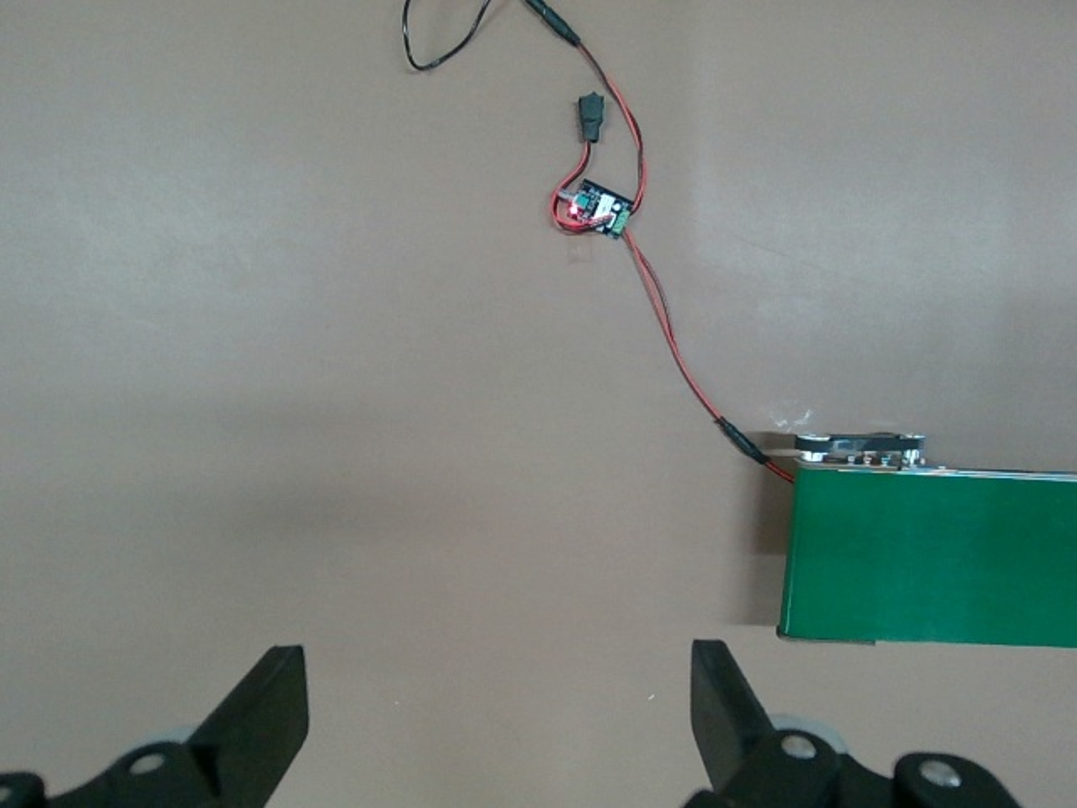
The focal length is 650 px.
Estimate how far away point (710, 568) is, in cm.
62.2
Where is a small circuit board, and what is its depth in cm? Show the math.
Pixel: (596, 206)
Endpoints: (574, 197), (626, 222)
Size in the image = sqrt((626 - 574)^2 + (222 - 197)^2) = 58 px
Physical size ≈ 4.9 cm
Depth = focal length * physical size / size in the image = 650 * 4.9 / 58 = 54.9 cm
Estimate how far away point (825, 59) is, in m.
0.554
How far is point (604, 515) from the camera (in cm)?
61.4
